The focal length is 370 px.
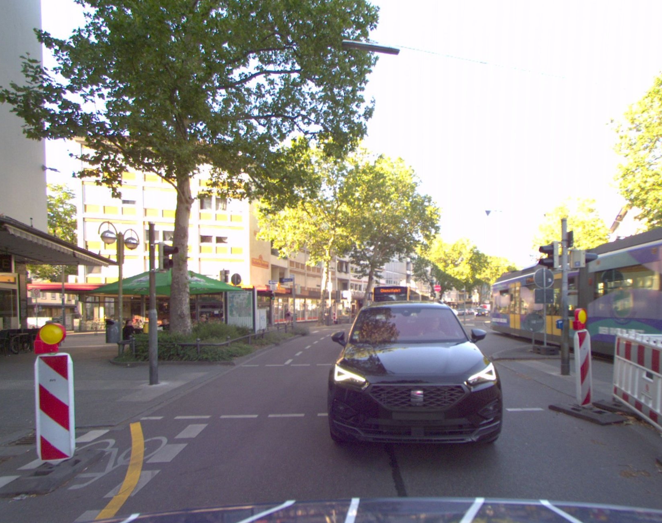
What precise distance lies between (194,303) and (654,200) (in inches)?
1491

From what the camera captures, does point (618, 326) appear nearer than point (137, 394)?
No

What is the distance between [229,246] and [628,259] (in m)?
29.2

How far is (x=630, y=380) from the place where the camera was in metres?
4.33

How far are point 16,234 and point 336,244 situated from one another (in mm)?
23401

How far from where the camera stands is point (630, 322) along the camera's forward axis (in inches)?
320

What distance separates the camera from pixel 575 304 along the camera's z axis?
35.1 ft

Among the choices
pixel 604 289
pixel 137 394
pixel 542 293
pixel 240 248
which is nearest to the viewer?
pixel 137 394

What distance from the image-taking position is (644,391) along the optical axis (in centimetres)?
389

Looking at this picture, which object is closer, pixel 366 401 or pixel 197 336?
pixel 366 401

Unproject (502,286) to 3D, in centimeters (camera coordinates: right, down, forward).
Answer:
(903, 133, 1878)

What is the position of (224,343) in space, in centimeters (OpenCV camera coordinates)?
(-331, 259, 1154)

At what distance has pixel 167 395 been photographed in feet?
23.6

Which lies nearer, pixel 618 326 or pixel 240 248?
pixel 618 326

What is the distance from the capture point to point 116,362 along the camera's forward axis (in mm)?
10776

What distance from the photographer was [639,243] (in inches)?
331

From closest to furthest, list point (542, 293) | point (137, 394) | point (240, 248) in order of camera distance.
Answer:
point (137, 394), point (542, 293), point (240, 248)

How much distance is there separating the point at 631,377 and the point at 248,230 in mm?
31470

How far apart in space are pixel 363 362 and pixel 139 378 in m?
7.39

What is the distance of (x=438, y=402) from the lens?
3082mm

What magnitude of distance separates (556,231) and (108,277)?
5512 cm

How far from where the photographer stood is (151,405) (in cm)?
650

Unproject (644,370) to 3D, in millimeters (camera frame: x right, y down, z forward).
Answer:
(3655, 1256, 3899)
